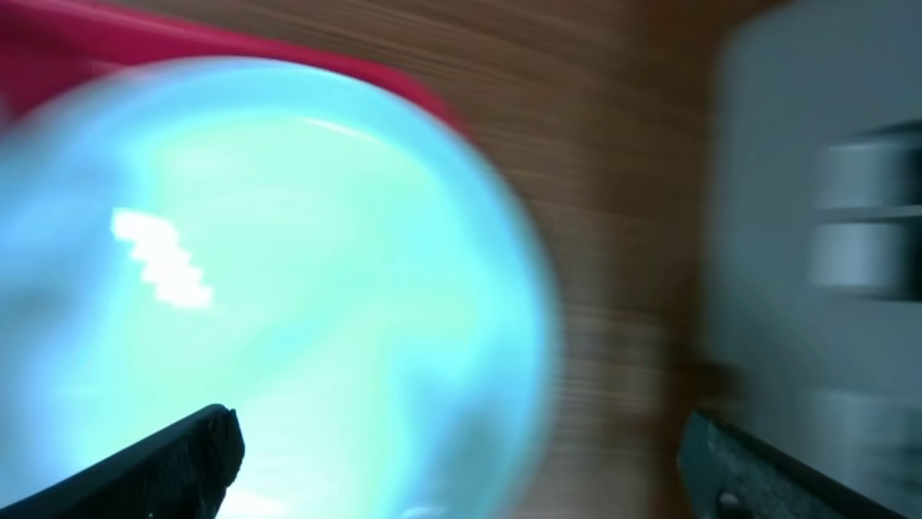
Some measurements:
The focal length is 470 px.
What lateral and vertical jog brings the TCP onto the line toward the red tray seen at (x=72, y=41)?
A) right by 12.8 cm / up by 7.3 cm B) left by 12.8 cm / up by 7.3 cm C) left by 12.8 cm / down by 7.3 cm D) right by 12.8 cm / down by 7.3 cm
B) left by 12.8 cm / up by 7.3 cm
how far ahead of the gripper tips is the red tray along its axis
A) 4.6 cm B) 2.2 cm C) 9.7 cm D) 1.1 cm
C) 9.7 cm
